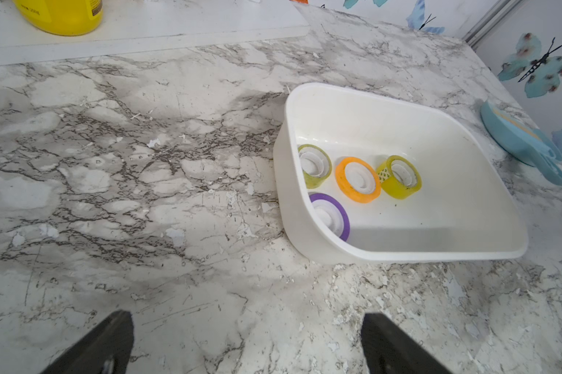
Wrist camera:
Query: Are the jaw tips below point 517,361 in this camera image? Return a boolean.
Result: false
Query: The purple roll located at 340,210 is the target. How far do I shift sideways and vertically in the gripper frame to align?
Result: 9.4 centimetres to the right and 4.5 centimetres down
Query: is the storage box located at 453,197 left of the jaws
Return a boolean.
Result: false
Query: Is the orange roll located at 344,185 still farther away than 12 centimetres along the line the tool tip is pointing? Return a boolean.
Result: true
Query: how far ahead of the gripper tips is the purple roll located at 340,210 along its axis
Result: 14.7 centimetres
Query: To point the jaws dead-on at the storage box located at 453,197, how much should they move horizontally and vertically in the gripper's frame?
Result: 24.1 centimetres to the right and 5.2 centimetres down
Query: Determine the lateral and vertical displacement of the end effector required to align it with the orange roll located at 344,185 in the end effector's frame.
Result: 10.5 centimetres to the right and 3.2 centimetres down
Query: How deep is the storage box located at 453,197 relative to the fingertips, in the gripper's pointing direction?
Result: 18.6 centimetres
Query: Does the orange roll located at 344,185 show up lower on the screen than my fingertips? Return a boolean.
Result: false
